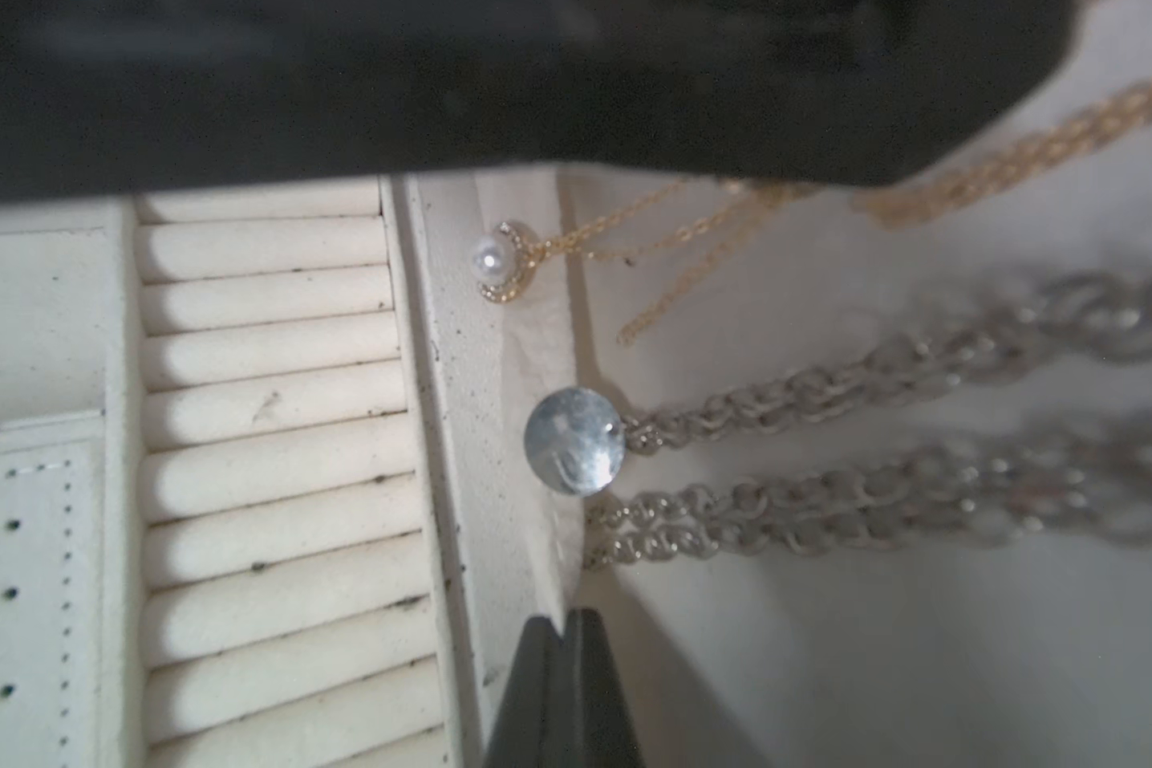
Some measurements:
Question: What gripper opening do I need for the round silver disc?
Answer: 17 mm.

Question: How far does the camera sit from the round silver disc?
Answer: 94 mm.

